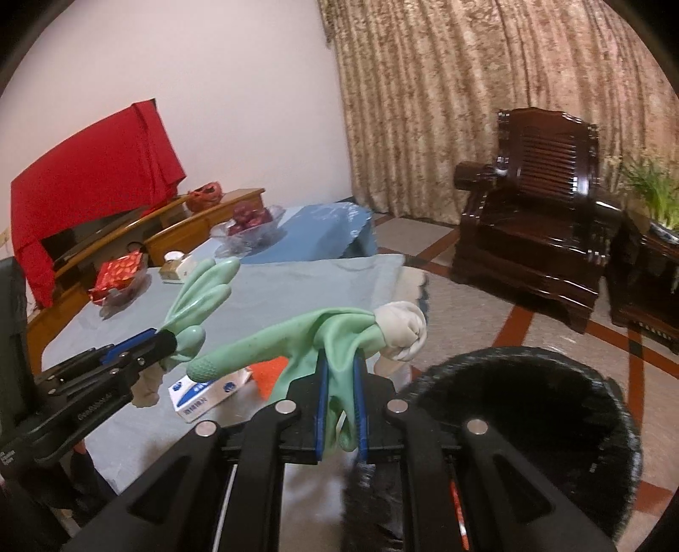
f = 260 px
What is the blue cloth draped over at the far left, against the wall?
The cloth draped at the far left is red, not blue, and it hangs over something on the wooden furniture there.
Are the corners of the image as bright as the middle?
No, some corners are dark.
Work out how far the spot at (x=303, y=335) is from the camera's viewpoint. (in cm) Format: JSON
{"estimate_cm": 12.7}
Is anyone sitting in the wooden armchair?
No, it's empty.
Range to the spot at (x=342, y=71), in cm? Format: JSON
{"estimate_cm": 193.3}
